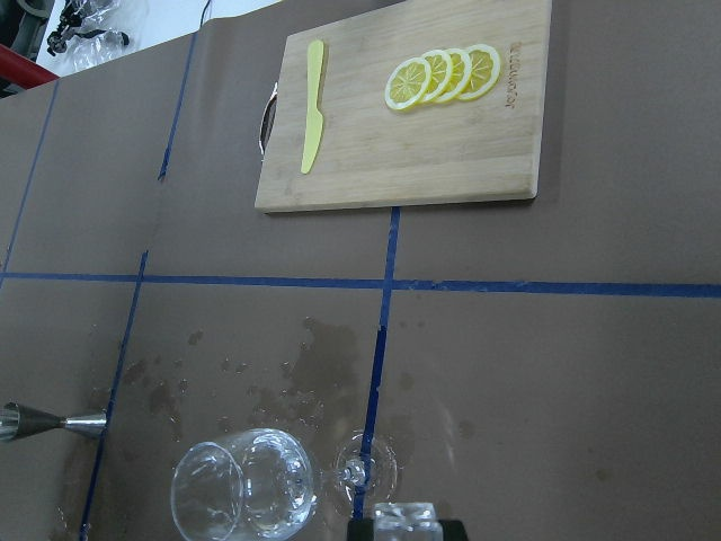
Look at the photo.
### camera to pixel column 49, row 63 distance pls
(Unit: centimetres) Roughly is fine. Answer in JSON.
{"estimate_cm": 125}

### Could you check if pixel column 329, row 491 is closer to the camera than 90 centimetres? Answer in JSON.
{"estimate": true}

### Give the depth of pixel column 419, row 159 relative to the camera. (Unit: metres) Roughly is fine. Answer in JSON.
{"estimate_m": 0.52}

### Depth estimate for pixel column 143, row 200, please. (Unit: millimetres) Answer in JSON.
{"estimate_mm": 780}

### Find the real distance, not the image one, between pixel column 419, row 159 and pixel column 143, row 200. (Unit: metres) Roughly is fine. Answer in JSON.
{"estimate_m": 0.46}

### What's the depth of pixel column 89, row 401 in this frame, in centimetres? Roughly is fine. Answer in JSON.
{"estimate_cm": 73}

